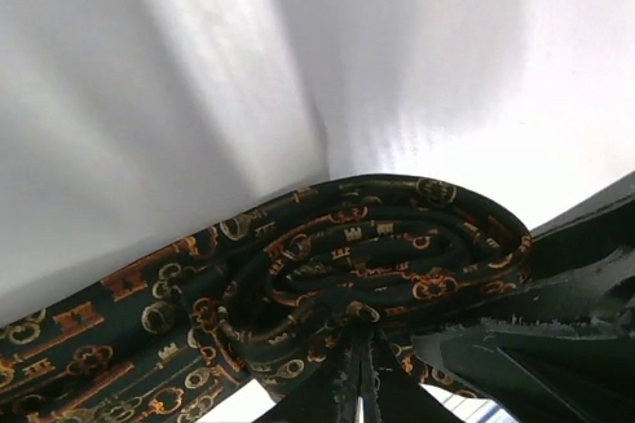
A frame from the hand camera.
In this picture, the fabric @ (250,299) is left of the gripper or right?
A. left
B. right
A
